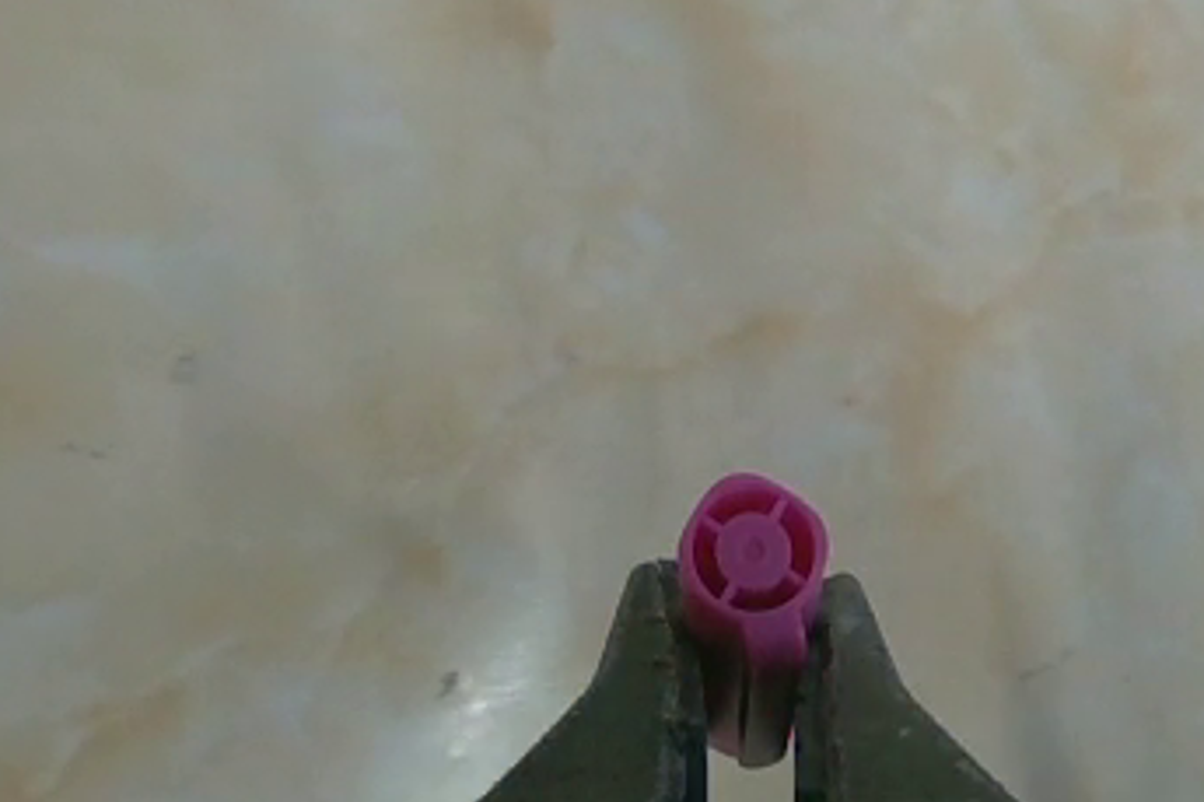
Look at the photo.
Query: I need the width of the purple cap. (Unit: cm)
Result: 1.3cm.
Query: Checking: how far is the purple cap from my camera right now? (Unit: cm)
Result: 12.1cm.
